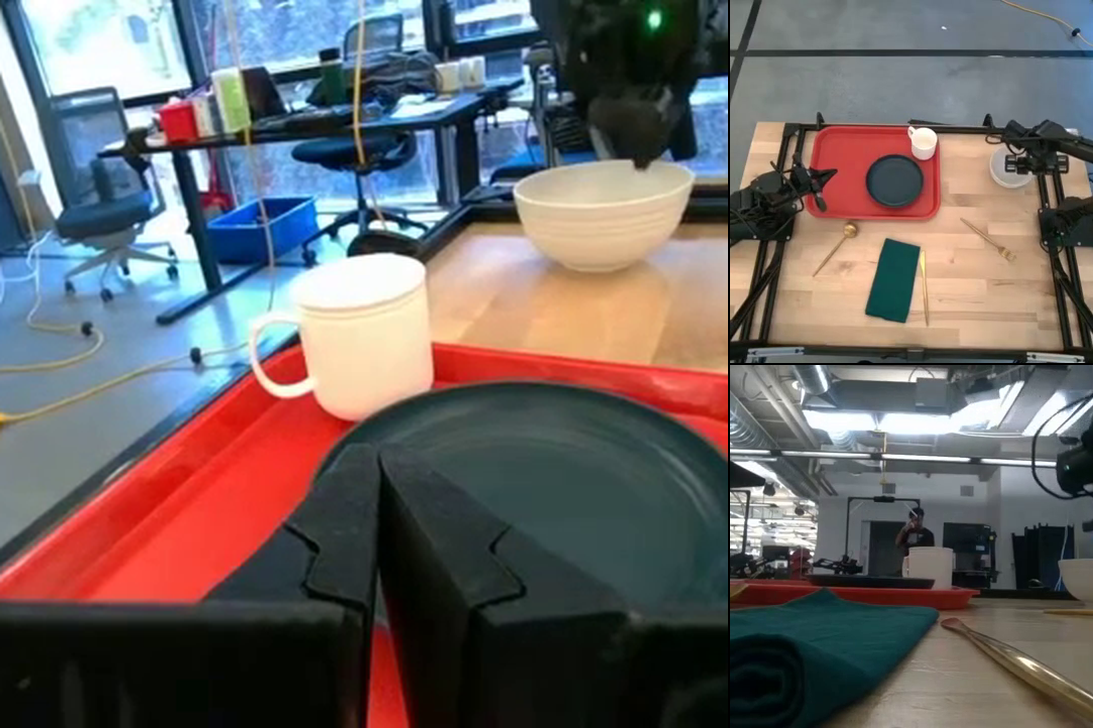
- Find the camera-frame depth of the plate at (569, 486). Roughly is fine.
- The plate at (569, 486) sits about 34cm away.
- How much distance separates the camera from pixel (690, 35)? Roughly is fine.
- I'd say 54cm.
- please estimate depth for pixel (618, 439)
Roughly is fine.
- Looks like 35cm.
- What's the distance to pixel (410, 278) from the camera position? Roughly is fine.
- The camera is 41cm from pixel (410, 278).
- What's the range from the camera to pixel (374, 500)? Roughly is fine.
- It's about 9cm away.
